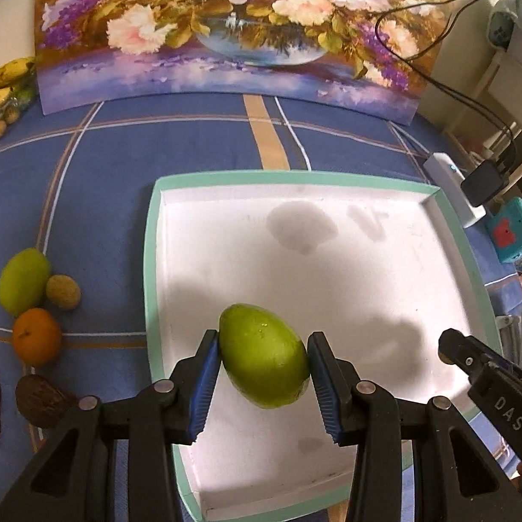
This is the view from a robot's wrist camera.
[request] Planning a pinch grasp on the green mango: how wide is it, in centimetres?
[reply] roughly 3.5cm
[request] Which is farther from the spot the photo was taken from, the green mango or the small brown fruit?
[reply] the small brown fruit
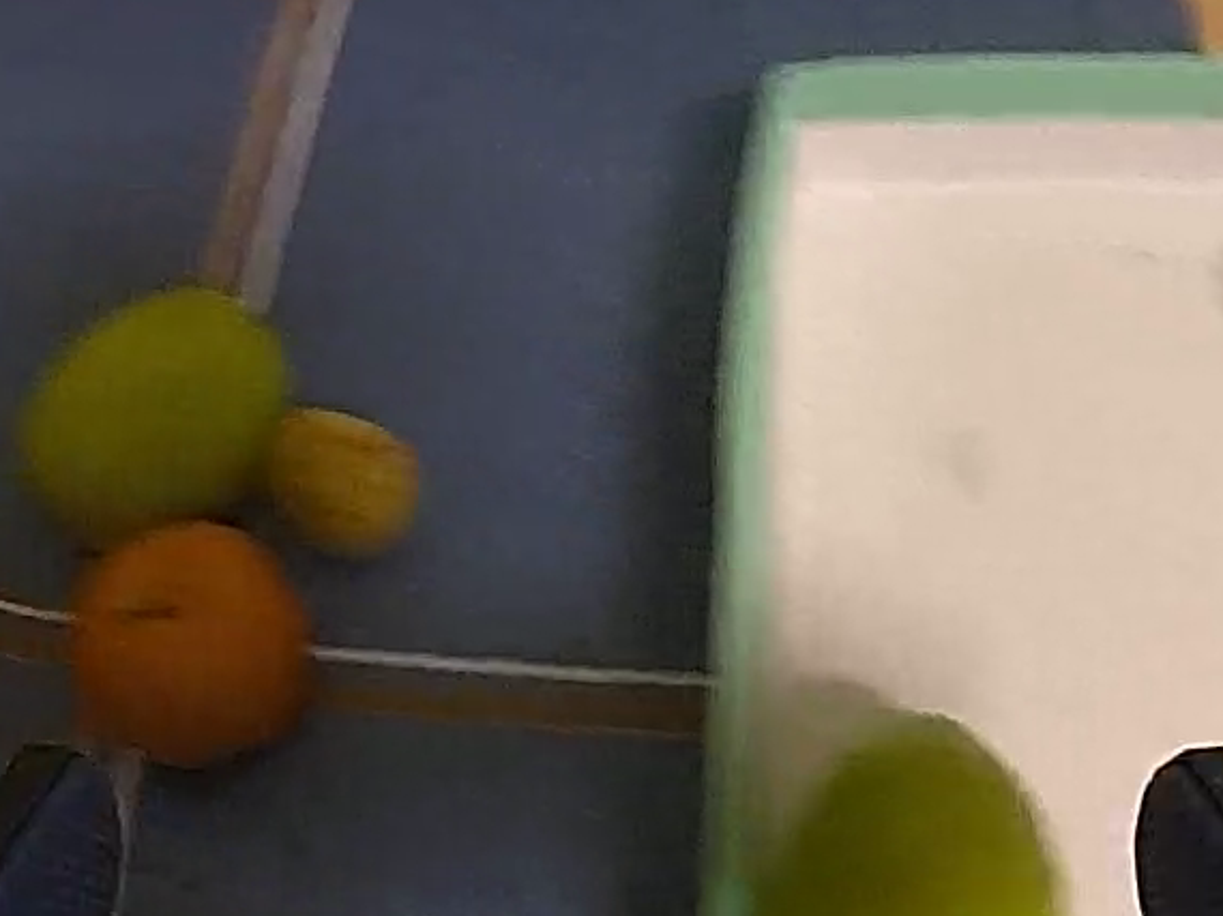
[request] Planning a pinch grasp on the small yellow fruit seen at (342, 483): how wide is it, in centimetres?
[reply] roughly 2.6cm
[request] Which is farther from the spot the photo was taken from, the small yellow fruit seen at (342, 483) or the blurred green fruit seen at (917, 908)?
[reply] the small yellow fruit
